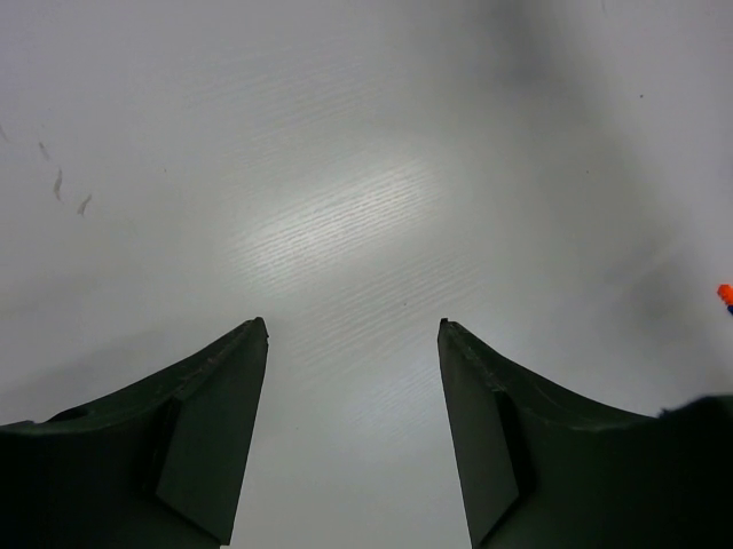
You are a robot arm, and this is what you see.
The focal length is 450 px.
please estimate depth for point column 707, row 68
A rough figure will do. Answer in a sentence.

Point column 707, row 68 is at a depth of 47 cm.

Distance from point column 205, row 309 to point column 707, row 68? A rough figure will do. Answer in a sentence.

A straight line from point column 707, row 68 to point column 205, row 309 would be 55 cm long.

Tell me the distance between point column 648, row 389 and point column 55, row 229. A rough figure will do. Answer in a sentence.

Taking depth into account, point column 648, row 389 and point column 55, row 229 are 50 cm apart.

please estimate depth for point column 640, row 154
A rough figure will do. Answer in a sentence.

The camera is separated from point column 640, row 154 by 43 cm.

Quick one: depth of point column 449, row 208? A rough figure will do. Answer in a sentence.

Seen from the camera, point column 449, row 208 lies at a depth of 35 cm.

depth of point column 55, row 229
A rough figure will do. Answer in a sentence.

In this image, the depth of point column 55, row 229 is roughly 26 cm.

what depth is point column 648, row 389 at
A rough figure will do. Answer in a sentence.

The camera sees point column 648, row 389 at a depth of 43 cm.

